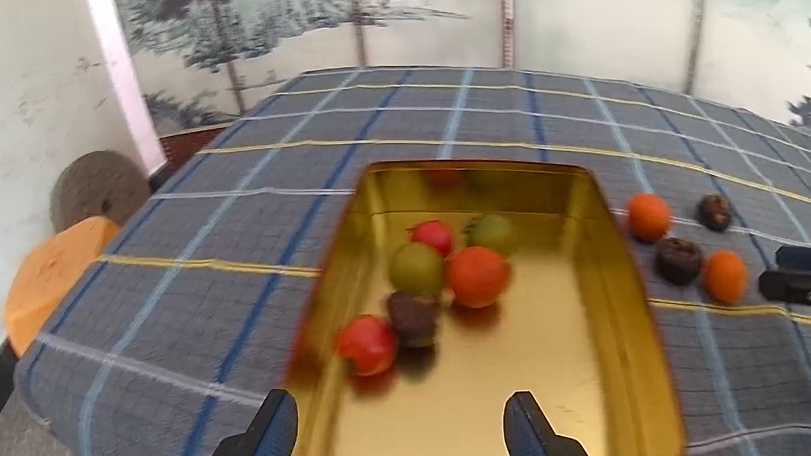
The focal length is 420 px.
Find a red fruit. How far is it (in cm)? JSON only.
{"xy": [368, 342], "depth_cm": 21.8}
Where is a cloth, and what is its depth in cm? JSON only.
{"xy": [162, 354], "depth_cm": 25.5}
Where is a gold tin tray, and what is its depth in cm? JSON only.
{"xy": [405, 439], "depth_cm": 20.3}
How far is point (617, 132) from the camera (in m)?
0.442
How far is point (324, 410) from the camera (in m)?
0.215
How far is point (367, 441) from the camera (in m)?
0.204
